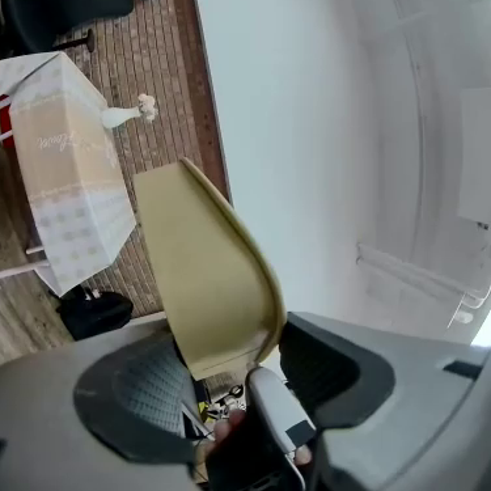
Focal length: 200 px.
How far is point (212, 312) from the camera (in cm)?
8.2
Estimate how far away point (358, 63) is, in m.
1.43
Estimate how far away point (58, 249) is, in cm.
59.2
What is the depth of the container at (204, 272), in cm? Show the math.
Real size ≈ 5.0 cm
Edges: (157, 288), (262, 253)
Size in pixels = sqrt((262 - 157)^2 + (288 - 253)^2) = 111 px
Distance = focal length * real size / size in pixels = 200 * 5.0 / 111 = 9.0 cm
